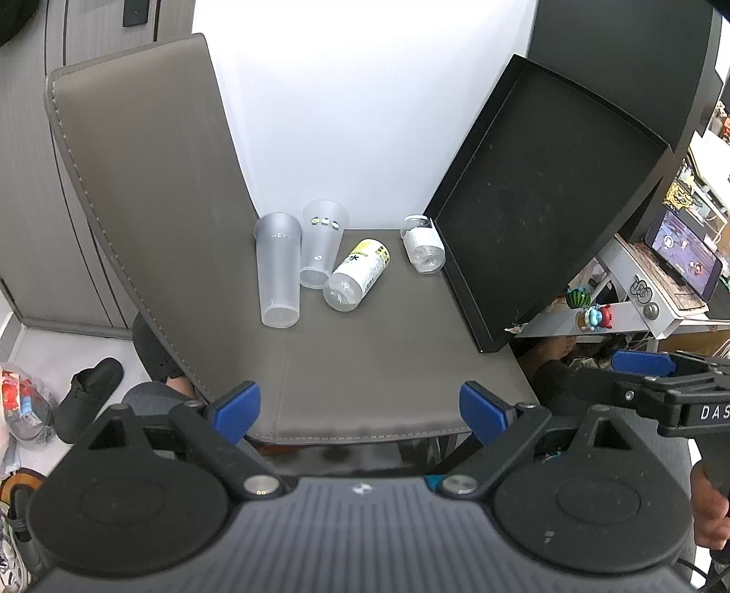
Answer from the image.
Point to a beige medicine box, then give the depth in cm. Not in frame.
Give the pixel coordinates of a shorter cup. (322, 242)
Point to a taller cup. (278, 269)
